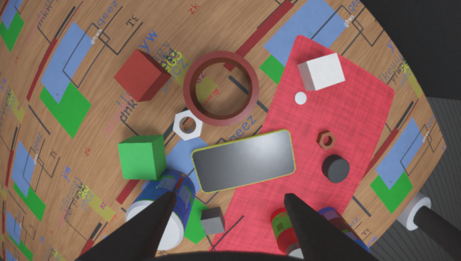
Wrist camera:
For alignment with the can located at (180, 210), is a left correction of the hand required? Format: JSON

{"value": true}

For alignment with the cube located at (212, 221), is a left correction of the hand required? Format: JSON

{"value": true}

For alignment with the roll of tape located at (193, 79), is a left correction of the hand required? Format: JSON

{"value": true}

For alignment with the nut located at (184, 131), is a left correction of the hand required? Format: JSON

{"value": true}

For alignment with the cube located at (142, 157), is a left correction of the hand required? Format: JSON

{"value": true}

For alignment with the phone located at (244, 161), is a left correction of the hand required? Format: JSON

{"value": false}

